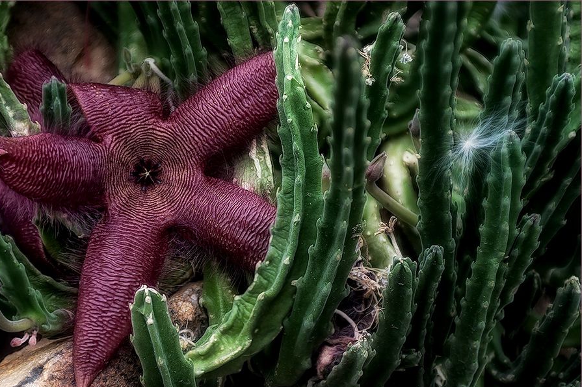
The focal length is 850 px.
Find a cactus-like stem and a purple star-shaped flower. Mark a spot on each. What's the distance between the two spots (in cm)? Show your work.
Cactus-like stem: pixel (285, 229), depth ~ 27.1 cm
Purple star-shaped flower: pixel (145, 188), depth ~ 30.6 cm
Gap in the image plane ~ 5.1 cm
Depth gap = 30.6 - 27.1 = 3.5 cm
Straight-line distance = sqrt(gap in the image plane**2 + depth gap**2) = sqrt(5.1**2 + 3.5**2) = 6.2 cm
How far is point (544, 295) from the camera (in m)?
0.35
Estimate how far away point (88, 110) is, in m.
0.30
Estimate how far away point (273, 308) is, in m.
0.27
